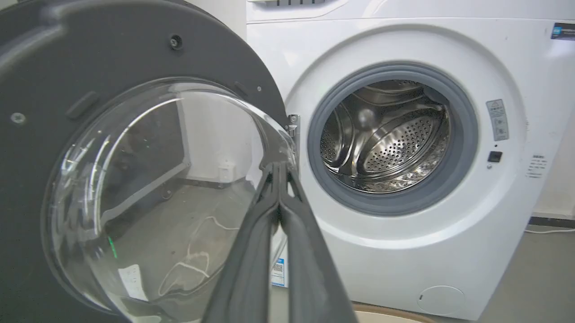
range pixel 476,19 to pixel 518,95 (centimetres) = 15
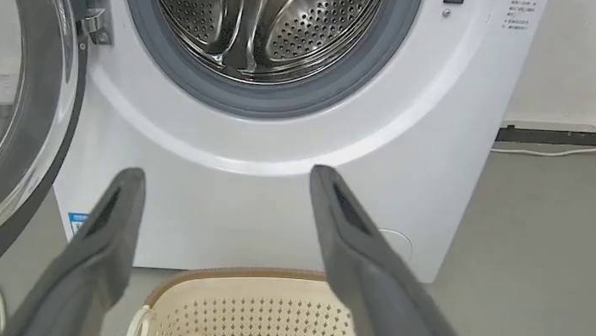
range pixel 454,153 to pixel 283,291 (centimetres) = 29
